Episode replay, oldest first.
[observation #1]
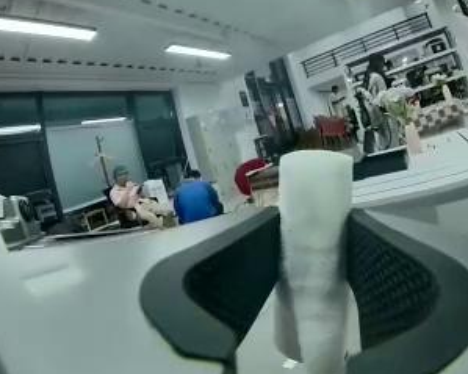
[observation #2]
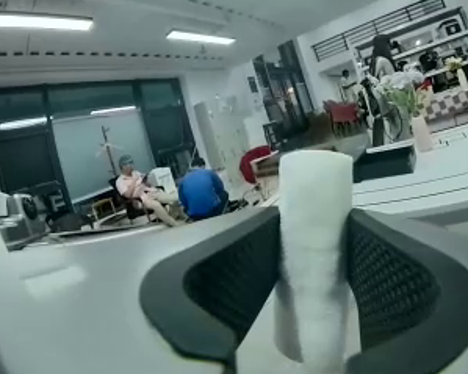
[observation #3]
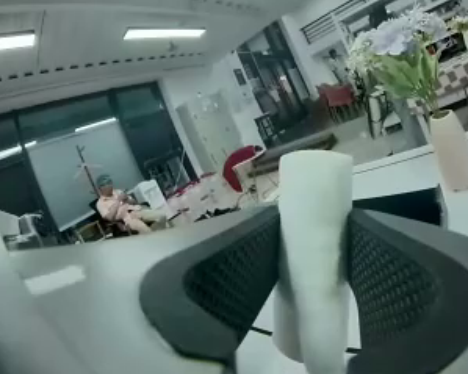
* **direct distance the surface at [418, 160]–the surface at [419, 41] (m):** 0.30
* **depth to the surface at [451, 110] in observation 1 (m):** 1.61
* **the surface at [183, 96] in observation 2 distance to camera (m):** 5.11
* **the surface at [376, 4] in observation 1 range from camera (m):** 2.86
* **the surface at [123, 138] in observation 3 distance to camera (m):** 4.40
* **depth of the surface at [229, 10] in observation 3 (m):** 3.10
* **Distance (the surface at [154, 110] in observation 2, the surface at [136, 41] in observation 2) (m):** 1.54
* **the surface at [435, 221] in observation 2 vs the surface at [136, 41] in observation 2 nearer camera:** surface at [435, 221] in observation 2
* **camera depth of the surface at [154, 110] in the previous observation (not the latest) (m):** 4.83
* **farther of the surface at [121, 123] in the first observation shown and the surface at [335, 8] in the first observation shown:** surface at [121, 123] in the first observation shown
